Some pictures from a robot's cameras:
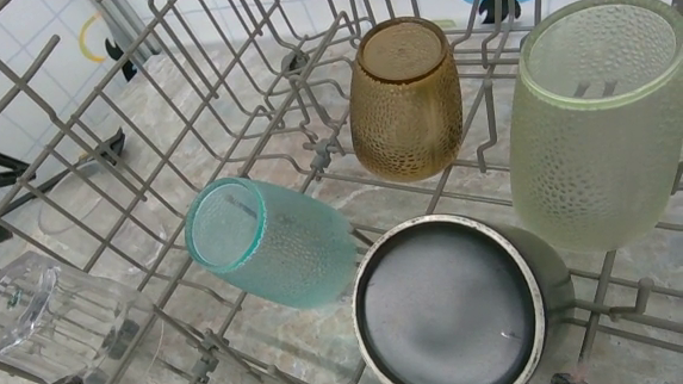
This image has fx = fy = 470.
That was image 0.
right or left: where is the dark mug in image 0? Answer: right
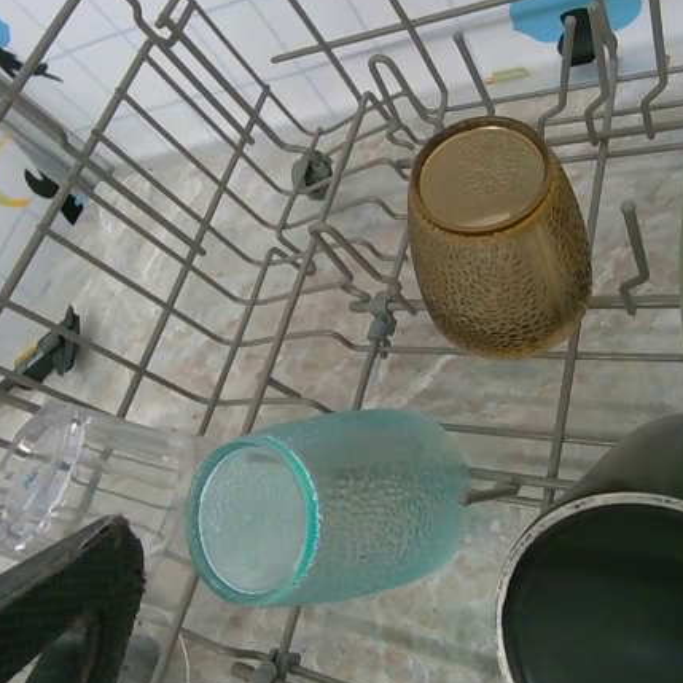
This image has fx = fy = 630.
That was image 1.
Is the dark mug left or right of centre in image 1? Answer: right
